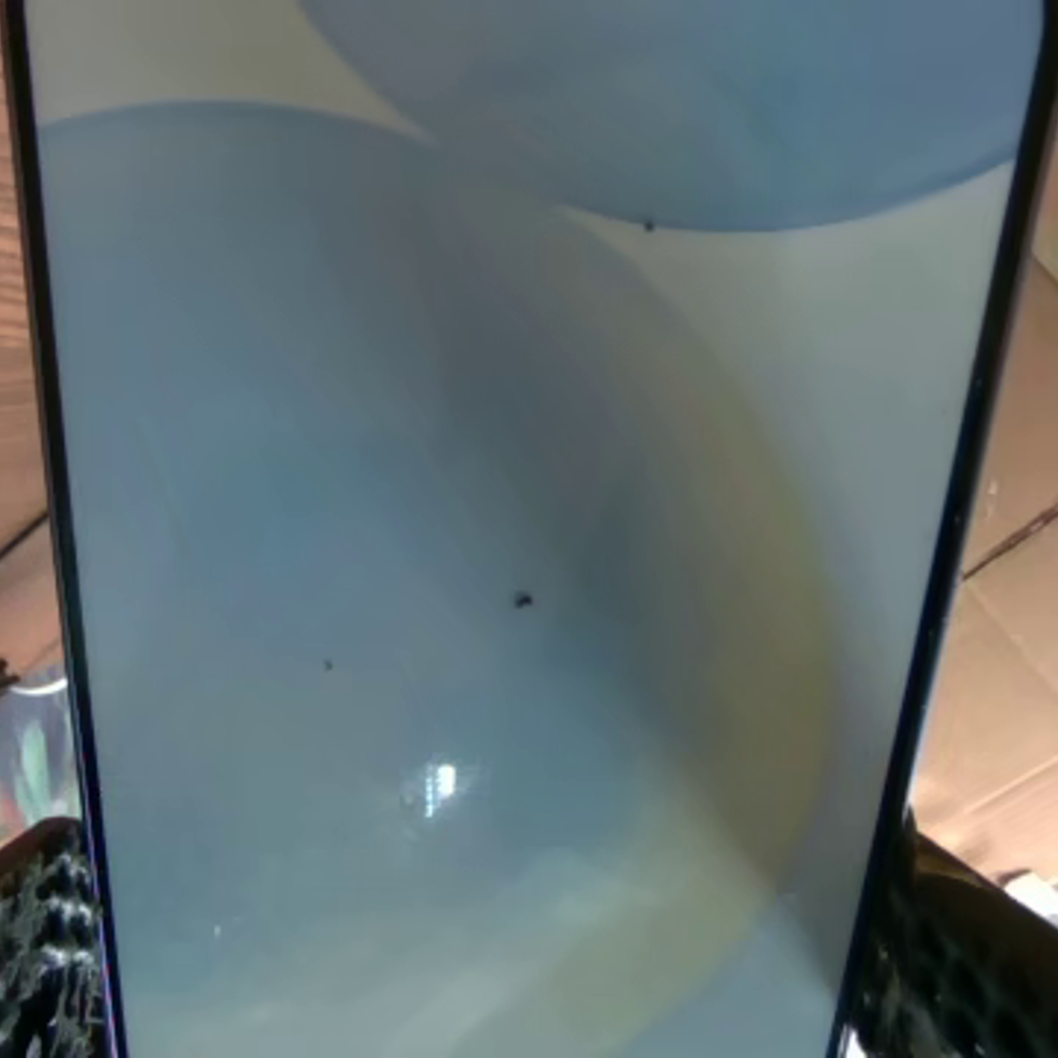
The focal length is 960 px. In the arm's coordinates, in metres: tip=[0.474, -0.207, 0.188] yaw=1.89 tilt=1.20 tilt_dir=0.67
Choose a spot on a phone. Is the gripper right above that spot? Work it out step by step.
Phone: pixel (524, 277)
Spot straight below the gripper: (487, 868)
Offset right in the picture ≈ 0.036 m
Offset up in the picture ≈ 0.026 m
Picture right, in the arm's axes = (cos(yaw), sin(yaw)) = (cos(1.89), sin(1.89)) = (-0.314, 0.949)
Picture up, in the arm's axes = (-sin(yaw), cos(yaw)) = (-0.949, -0.314)
Move = offset right * picture right + offset up * picture up = 0.036 * (-0.314, 0.949) + 0.026 * (-0.949, -0.314) = (-0.036, 0.026) m
New position = tip + move = (0.474, -0.207) + (-0.036, 0.026) = (0.438, -0.181) m
Length of the move = sqrt((-0.036)^2 + 0.026^2) = 0.044 m
Lined up (within 0.02 m)? 0.044 >= 0.02, so no
